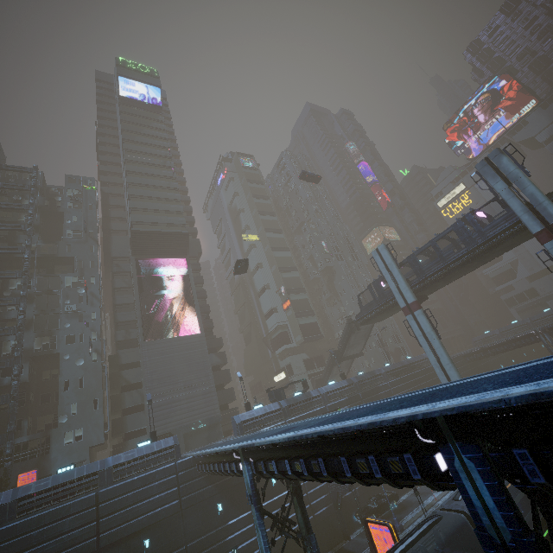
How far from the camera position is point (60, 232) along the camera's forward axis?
47.0 meters

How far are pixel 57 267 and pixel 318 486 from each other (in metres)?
46.9

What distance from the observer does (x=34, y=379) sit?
118ft

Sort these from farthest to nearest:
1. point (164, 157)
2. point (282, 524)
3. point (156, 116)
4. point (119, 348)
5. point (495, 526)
point (156, 116) → point (164, 157) → point (119, 348) → point (282, 524) → point (495, 526)

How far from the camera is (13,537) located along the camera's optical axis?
19.1 m

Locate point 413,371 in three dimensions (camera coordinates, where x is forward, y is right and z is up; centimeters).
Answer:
(4488, 2223, -1550)

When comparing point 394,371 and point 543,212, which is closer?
point 543,212

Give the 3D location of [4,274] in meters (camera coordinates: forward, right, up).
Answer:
(39.75, -39.07, 0.31)

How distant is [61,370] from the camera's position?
1380 inches

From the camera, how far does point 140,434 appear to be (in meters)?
36.8

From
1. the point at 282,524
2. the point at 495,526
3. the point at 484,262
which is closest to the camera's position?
the point at 495,526

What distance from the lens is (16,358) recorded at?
1278 inches

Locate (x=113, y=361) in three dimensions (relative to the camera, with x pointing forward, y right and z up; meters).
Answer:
(39.31, -23.16, -12.10)

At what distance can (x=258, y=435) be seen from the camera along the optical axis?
18812 millimetres

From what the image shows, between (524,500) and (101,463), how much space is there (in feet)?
109

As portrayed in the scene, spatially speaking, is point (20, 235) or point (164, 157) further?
point (164, 157)

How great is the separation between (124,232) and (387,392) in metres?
51.7

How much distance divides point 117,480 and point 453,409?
95.6 feet

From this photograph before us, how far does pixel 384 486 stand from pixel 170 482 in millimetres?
24591

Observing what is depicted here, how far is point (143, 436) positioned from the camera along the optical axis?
36.4m

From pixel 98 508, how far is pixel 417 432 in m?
27.3

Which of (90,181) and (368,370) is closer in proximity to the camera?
(90,181)

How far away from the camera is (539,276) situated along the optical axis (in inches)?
2940
